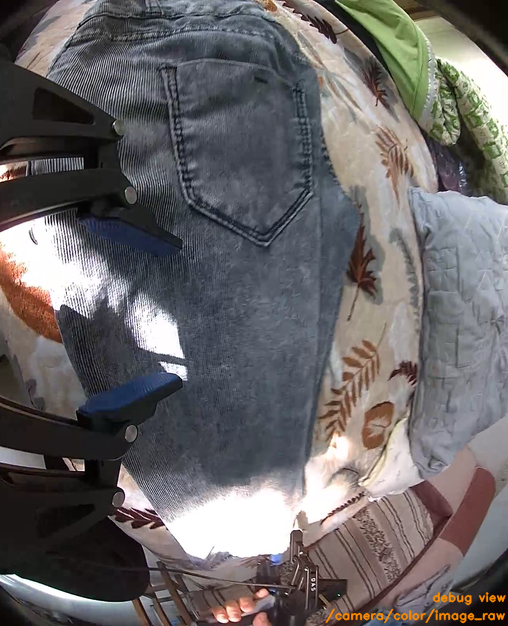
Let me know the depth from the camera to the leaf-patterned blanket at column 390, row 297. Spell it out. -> Twelve inches
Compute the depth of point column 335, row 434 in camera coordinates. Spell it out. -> Eleven inches
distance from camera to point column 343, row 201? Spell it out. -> Seven inches
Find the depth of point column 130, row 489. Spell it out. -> Six inches
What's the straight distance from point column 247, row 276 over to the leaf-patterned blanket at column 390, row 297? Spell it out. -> Ten inches
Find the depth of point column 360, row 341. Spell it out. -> Eleven inches
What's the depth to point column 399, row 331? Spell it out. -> Thirteen inches
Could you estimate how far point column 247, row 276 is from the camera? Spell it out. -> Six inches
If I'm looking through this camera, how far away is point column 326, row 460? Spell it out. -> Eleven inches
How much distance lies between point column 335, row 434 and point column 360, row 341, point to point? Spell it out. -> Five inches
